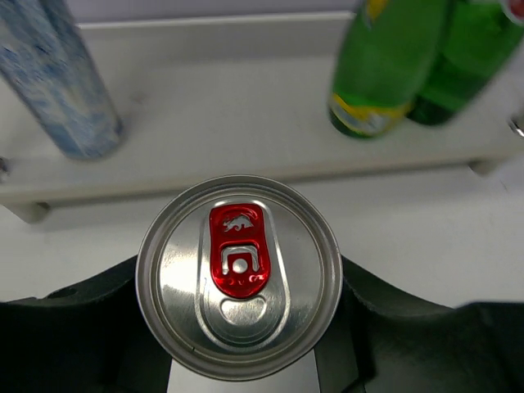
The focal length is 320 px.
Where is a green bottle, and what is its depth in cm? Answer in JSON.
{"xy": [390, 48], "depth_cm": 20.6}
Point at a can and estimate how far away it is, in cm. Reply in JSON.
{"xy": [239, 264], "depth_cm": 8.1}
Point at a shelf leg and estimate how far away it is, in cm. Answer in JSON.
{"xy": [31, 213], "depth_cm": 27.8}
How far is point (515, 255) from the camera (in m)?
0.298
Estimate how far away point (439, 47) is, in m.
0.224
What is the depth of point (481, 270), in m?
0.290
